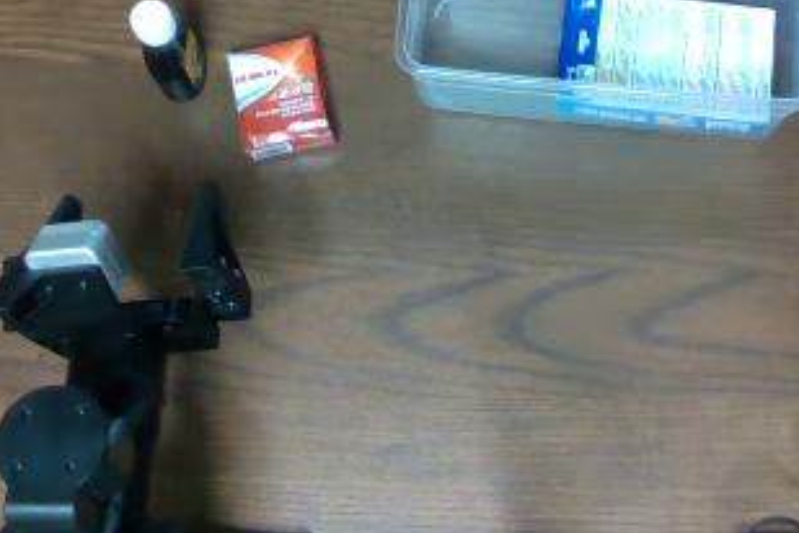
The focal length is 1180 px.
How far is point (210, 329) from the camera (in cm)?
72.5
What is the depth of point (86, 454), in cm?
58.9
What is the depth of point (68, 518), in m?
0.577
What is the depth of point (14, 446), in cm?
59.0
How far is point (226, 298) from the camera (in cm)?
71.5
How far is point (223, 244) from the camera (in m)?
0.747
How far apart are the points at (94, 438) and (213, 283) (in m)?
0.137
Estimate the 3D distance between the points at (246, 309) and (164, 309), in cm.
6.5
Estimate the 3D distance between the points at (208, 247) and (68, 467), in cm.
15.9
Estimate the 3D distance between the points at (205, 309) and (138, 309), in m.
0.053
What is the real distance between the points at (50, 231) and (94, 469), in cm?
19.5
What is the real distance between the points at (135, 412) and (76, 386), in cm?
7.9
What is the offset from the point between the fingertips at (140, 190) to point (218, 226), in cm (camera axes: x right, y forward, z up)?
5.3, -1.5, -2.2
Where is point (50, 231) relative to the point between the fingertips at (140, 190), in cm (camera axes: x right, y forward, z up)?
-5.0, -2.5, -2.5
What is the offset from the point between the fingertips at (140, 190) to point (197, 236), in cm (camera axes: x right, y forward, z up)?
4.8, -5.3, -2.5
